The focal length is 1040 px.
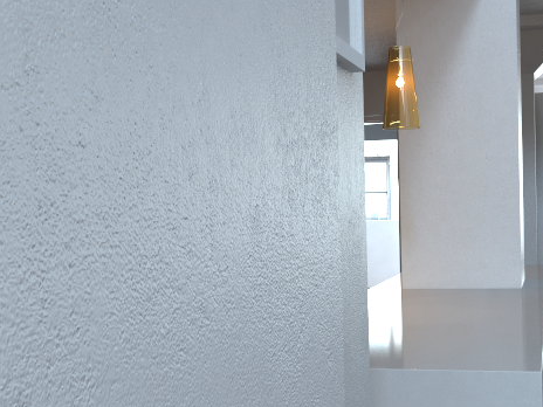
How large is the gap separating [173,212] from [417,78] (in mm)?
5033

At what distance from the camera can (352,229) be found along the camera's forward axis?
1397 millimetres

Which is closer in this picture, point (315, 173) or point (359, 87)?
point (315, 173)

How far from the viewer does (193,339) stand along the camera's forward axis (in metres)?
0.47

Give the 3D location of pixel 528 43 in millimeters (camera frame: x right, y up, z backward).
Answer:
(2443, 1518, -10026)

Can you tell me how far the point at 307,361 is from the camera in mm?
687

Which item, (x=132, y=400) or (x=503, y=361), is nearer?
(x=132, y=400)

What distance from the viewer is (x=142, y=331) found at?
41 cm

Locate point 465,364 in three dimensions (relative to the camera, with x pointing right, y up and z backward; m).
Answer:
(0.53, -0.44, -2.83)

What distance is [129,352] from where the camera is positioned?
0.40 meters

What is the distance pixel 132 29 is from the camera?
1.35 feet

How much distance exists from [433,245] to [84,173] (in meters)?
5.08

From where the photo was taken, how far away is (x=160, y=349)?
0.43m

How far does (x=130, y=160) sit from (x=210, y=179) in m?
0.10

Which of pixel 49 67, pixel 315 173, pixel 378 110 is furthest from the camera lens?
pixel 378 110

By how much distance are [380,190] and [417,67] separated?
27.1 metres

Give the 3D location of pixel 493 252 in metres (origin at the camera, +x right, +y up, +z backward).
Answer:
(1.12, -0.25, -5.28)

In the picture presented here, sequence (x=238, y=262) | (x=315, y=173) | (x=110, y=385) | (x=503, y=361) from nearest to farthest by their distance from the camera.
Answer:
(x=110, y=385) → (x=238, y=262) → (x=315, y=173) → (x=503, y=361)

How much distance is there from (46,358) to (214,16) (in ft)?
0.77

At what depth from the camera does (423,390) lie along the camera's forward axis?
275 centimetres

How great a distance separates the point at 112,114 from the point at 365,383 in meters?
1.13

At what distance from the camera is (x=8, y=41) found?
316 millimetres

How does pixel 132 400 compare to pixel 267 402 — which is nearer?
pixel 132 400
